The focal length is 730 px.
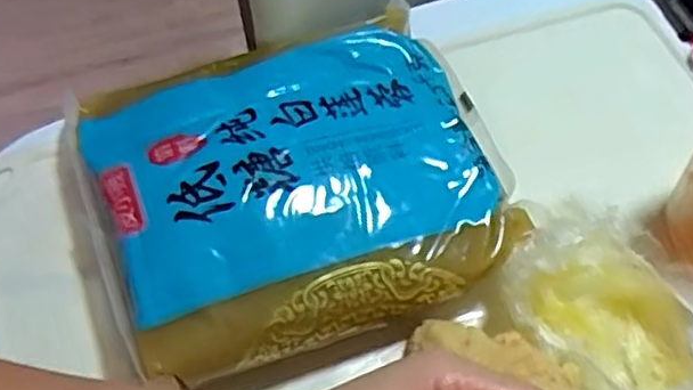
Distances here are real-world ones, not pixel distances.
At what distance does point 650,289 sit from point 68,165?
1.163 ft

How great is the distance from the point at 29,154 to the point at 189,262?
161 millimetres

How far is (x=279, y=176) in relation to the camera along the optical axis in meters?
0.396

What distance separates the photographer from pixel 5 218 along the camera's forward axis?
43.6cm

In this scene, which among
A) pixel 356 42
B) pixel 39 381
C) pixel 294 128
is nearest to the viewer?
pixel 39 381

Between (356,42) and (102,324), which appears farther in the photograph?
(356,42)

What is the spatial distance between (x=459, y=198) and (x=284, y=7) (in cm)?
22.1

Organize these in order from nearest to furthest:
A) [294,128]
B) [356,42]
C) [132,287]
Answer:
[132,287]
[294,128]
[356,42]

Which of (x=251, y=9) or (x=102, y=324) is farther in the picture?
(x=251, y=9)

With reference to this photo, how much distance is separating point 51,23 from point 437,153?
1307 millimetres

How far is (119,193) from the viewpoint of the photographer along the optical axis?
395 millimetres

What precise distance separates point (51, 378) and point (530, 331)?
24.5 centimetres

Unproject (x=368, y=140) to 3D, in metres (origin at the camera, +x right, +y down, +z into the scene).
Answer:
(0.012, -0.031, 0.419)

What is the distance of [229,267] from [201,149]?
7.1 centimetres

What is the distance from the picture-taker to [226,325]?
14.52 inches

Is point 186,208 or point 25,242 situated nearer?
point 186,208

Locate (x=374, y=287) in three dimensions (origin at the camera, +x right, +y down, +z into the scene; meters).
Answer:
(0.014, 0.049, 0.384)

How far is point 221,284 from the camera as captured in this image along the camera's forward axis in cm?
37.0

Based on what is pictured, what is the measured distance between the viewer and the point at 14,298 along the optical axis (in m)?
0.414

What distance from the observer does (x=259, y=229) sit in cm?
38.5

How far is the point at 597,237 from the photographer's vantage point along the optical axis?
0.398 m

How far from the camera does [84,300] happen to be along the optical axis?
0.418 metres

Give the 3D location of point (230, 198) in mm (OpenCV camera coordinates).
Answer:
(-62, 2, 387)
